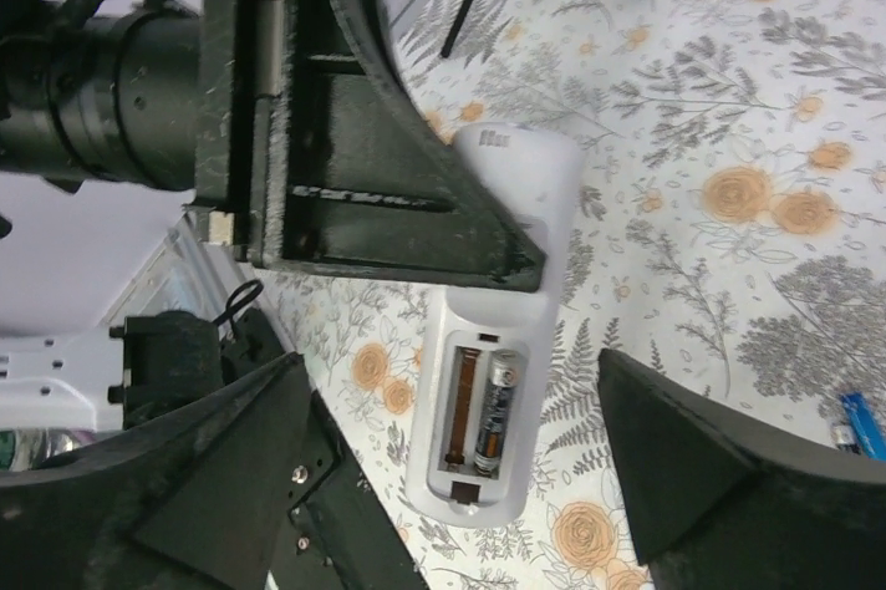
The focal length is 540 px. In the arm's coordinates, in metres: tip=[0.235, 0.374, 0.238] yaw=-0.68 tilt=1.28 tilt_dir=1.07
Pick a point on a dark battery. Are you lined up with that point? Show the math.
Dark battery: at (503, 375)
Going straight down, the gripper lands at: (508, 384)
Error right in the image ≈ -0.001 m
Error up in the image ≈ 0.003 m
Image right, in the arm's axes = (cos(yaw), sin(yaw)) = (cos(-0.68), sin(-0.68)) = (0.778, -0.629)
Image up, in the arm's axes = (-sin(yaw), cos(yaw)) = (0.629, 0.778)
Move = error right · image right + error up · image up = -0.001 · (0.778, -0.629) + 0.003 · (0.629, 0.778) = (0.001, 0.003) m
Goal = tip + move = (0.235, 0.374) + (0.001, 0.003) = (0.236, 0.377) m
Length of the move = √(0.001² + 0.003²) = 0.003 m
Lined up (within 0.02 m)? 0.003 < 0.02, so yes
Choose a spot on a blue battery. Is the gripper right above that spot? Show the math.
Blue battery: at (866, 428)
Going straight down, the gripper lands at: (508, 384)
Error right in the image ≈ 0.114 m
Error up in the image ≈ -0.004 m
Image right, in the arm's axes = (cos(yaw), sin(yaw)) = (cos(-0.68), sin(-0.68)) = (0.778, -0.629)
Image up, in the arm's axes = (-sin(yaw), cos(yaw)) = (0.629, 0.778)
Move = error right · image right + error up · image up = 0.114 · (0.778, -0.629) + (-0.004) · (0.629, 0.778) = (0.086, -0.075) m
Goal = tip + move = (0.235, 0.374) + (0.086, -0.075) = (0.321, 0.299) m
Length of the move = √(0.086² + (-0.075)²) = 0.114 m
Lined up (within 0.02 m)? 0.114 ≥ 0.02, so no
